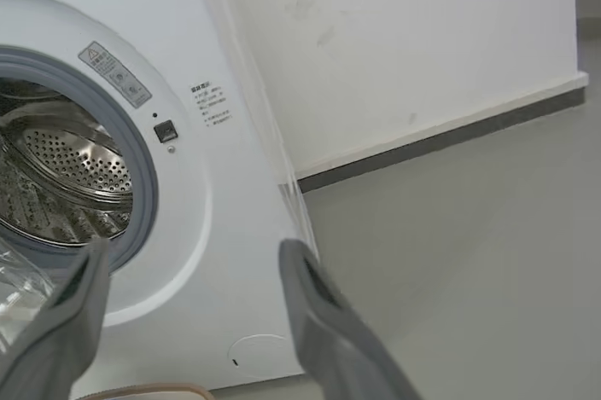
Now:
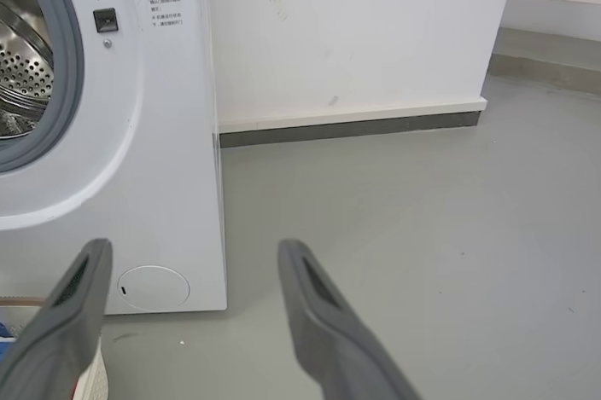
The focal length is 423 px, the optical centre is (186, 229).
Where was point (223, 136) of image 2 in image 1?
[302, 182]
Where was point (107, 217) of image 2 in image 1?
[205, 294]
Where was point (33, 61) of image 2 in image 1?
[114, 162]
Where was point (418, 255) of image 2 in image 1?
[551, 265]
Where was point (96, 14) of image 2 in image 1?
[156, 128]
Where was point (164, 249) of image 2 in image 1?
[265, 316]
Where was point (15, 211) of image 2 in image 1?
[123, 306]
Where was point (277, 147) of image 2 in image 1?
[362, 179]
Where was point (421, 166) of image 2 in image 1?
[529, 163]
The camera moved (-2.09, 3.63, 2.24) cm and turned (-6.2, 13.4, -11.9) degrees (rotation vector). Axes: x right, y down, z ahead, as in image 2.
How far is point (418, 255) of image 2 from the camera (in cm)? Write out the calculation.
Same point in image 1: (551, 265)
Lens distortion: too large to triangulate
Depth ≈ 76.2 cm
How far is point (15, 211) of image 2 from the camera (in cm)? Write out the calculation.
Same point in image 1: (123, 306)
Lens distortion: small
Corrected for the turn = (123, 306) rotated by (6.2, -13.4, 11.9) degrees = (7, 237)
Disparity in y = 237 − 211 = 26 px
Pixels from centre = 237 − 229 = 8 px
Depth = (focal length × move down − pixels from centre × move ahead) ÷ disparity = (423 × 3.63 − 8 × 2.24) ÷ 26 = (1535.49 − 17.92) ÷ 26 = 1517.57 ÷ 26 = 58.4 cm
